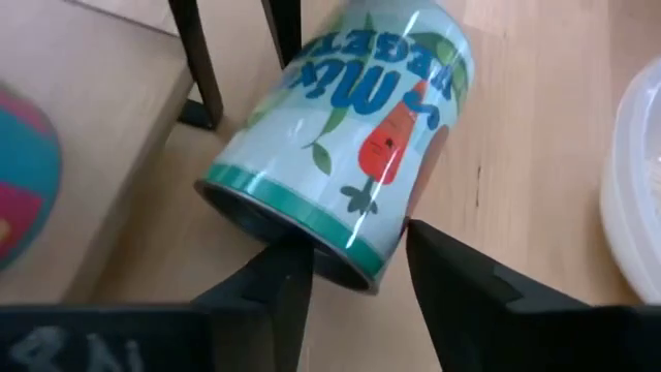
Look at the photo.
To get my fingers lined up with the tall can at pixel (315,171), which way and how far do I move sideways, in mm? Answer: 14 mm to the left.
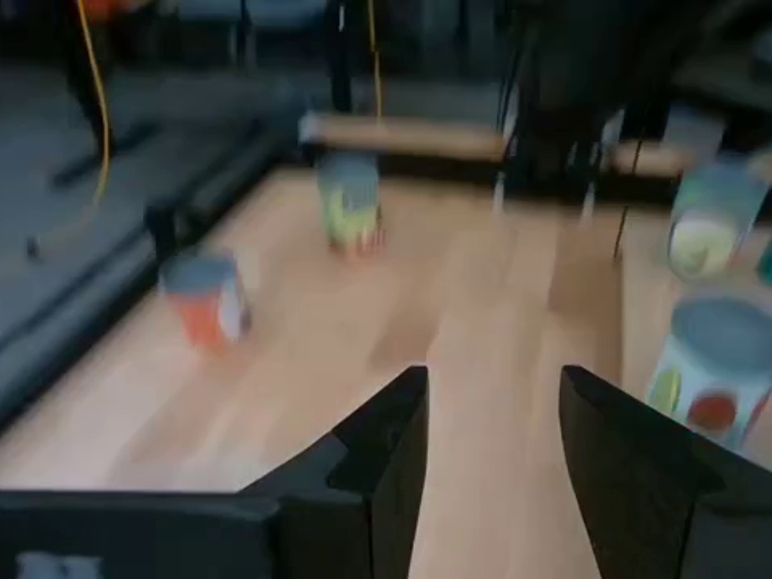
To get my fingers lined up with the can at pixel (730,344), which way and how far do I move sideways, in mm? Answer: 148 mm to the right.
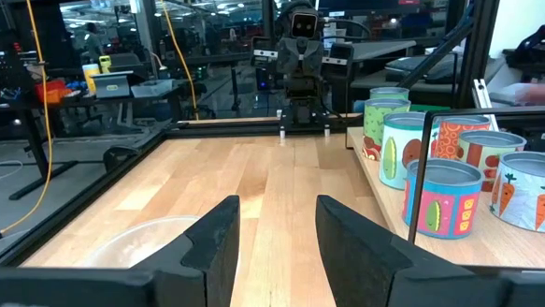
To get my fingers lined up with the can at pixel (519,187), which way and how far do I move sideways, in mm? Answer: 248 mm to the right.
